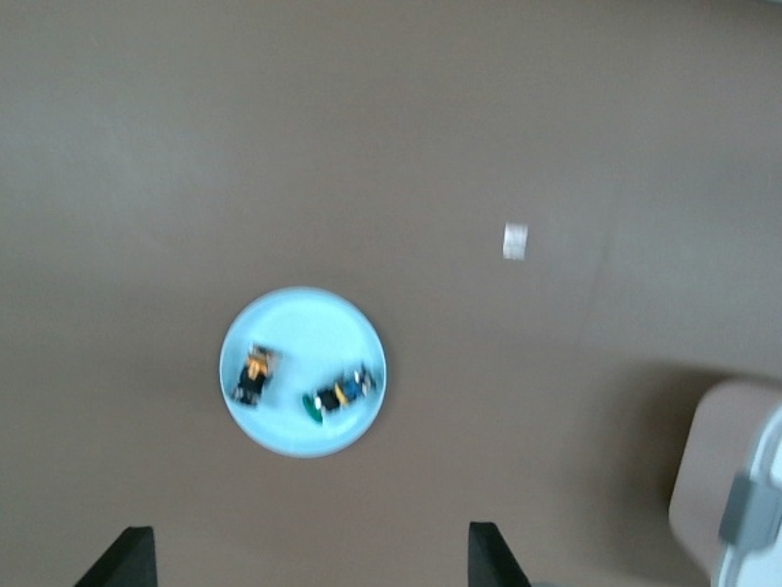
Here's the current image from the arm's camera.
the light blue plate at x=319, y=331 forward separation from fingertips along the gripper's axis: 43.0 cm.
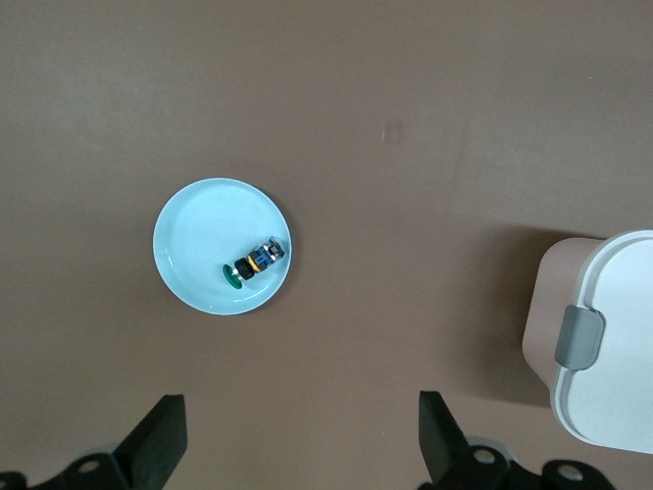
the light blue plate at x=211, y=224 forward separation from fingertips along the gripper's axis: 37.7 cm.
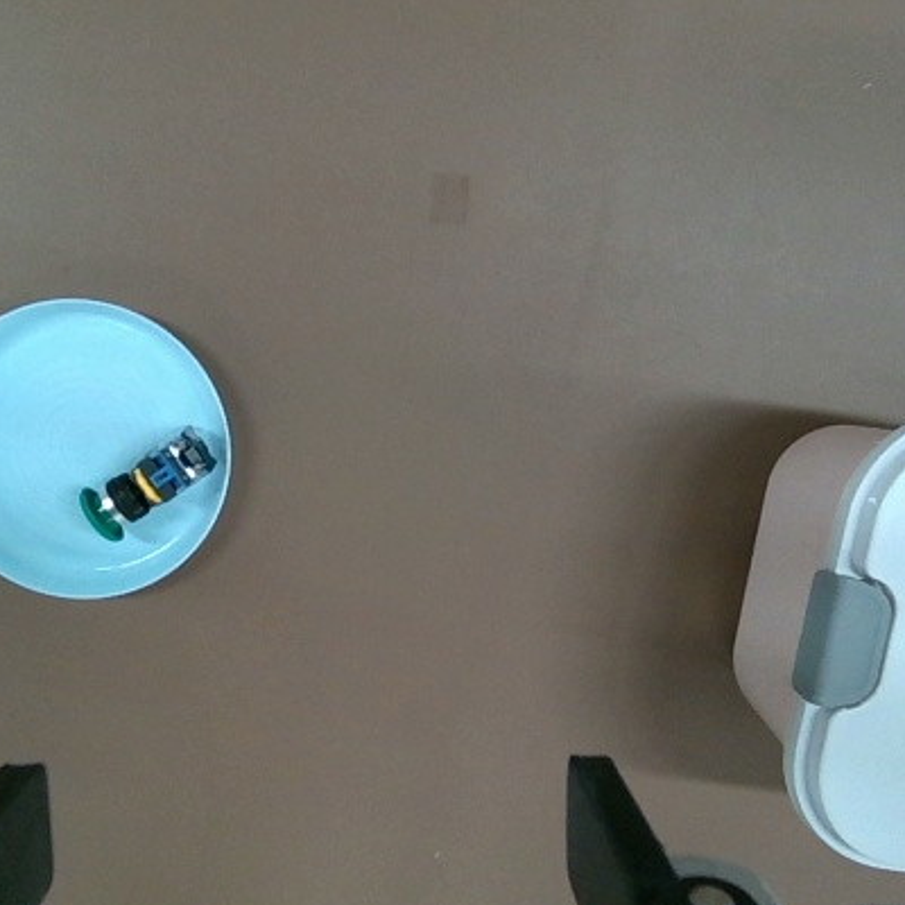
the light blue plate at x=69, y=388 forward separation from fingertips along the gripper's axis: 38.1 cm.
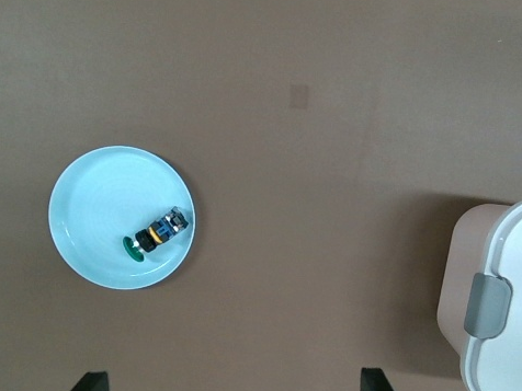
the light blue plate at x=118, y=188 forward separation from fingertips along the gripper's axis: 38.7 cm.
